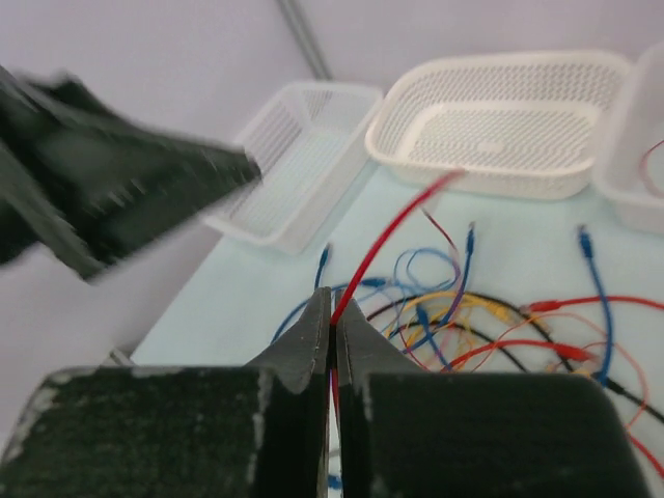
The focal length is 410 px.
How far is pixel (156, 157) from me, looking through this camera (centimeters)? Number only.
17.3

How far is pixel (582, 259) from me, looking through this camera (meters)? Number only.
0.504

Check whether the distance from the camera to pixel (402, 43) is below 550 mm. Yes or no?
No.

